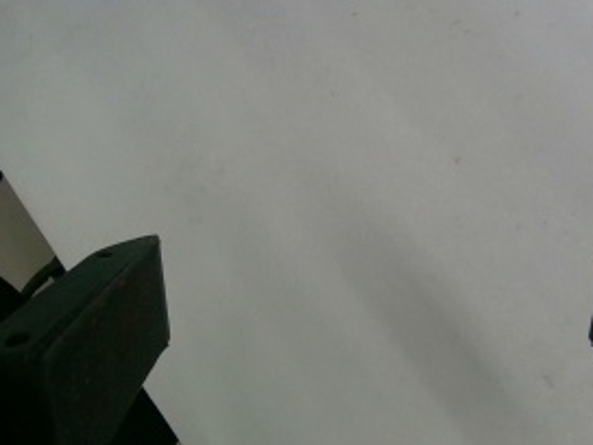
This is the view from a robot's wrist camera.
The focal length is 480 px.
Which is further into the scene, the spot at x=576, y=286 or the spot at x=192, y=363?
spot at x=192, y=363

how much deeper in the frame is the spot at x=404, y=387 than the spot at x=99, y=343
(Unit: millimetres) Just the number.
115

Please give distance of the spot at x=192, y=363 from the spot at x=404, y=387. (Unit: millimetres) Just the number.
90

what is distance of the spot at x=273, y=291 to the camera
(Unit: millimetres) Just the number.
202

Camera distance of the spot at x=513, y=177, in millimetres? Just the number.
184

What's the length of the vector from the spot at x=177, y=382 to the spot at x=273, y=291, in millimetres? Just the number.
58

how far away is the spot at x=576, y=286 from the spot at x=99, y=343
(Unit: millimetres) Just the number.
173

